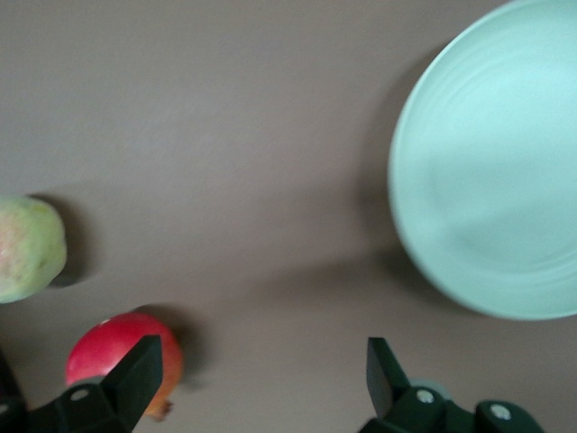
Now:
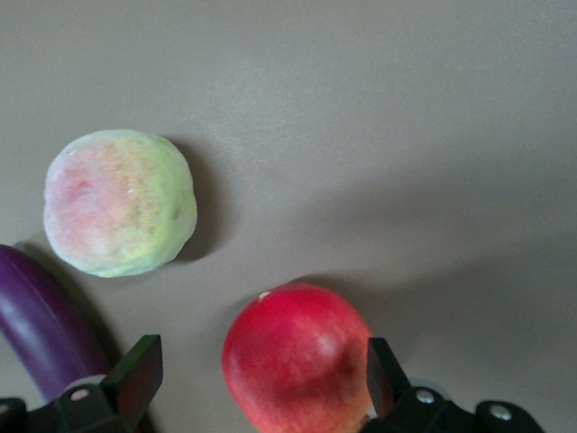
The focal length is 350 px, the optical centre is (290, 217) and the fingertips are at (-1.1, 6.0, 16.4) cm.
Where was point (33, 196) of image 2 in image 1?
out of view
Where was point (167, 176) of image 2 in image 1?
[36, 238]
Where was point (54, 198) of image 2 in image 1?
out of view
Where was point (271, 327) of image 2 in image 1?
[98, 347]
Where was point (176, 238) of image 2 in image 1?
[43, 278]
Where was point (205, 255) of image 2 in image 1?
[74, 283]
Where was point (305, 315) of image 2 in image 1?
[120, 341]
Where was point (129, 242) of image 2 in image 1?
[0, 285]
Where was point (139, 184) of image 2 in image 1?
[10, 247]
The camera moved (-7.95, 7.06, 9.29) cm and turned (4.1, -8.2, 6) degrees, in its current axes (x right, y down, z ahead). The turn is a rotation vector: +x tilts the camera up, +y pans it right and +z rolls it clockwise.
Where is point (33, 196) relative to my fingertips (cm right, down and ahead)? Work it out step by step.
In image 1: out of view, so can't triangulate
Depth ≈ 23.7 cm
Right of the camera ≈ -17.6 cm
Down from the camera ≈ -1.5 cm
From the fingertips = (right, down, depth) - fingertips = (-17.6, -1.5, 23.7) - (-1.1, 6.0, 16.4) = (-16.5, -7.5, 7.3) cm
Would the fingertips close on that exact spot? no
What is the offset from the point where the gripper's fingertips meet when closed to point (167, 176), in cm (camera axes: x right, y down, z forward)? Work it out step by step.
In image 1: (36, 238)
Lens distortion: small
Without the rotation = (36, 238) rotated by (-4.1, 8.2, -6) degrees = (108, 282)
Disparity in y = 282 - 176 = 106 px
Pixels from centre = 282 - 217 = 65 px
Depth = (focal length · move down - pixels from centre · move ahead) / disparity = (350 · 7.06 - 65 · 9.29) / 106 = (2471 - 603.85) / 106 = 1867.15 / 106 = 17.6 cm
Right of the camera = (x - centre x) · depth / focal length = (167 - 290) · 17.6 / 350 = -6.2 cm
Down from the camera = (y - centre y) · depth / focal length = (176 - 217) · 17.6 / 350 = -2.1 cm
From the fingertips = (right, down, depth) - fingertips = (-6.2, -2.1, 17.6) - (-1.1, 6.0, 16.4) = (-5.1, -8.1, 1.2) cm
Would the fingertips close on that exact spot? no
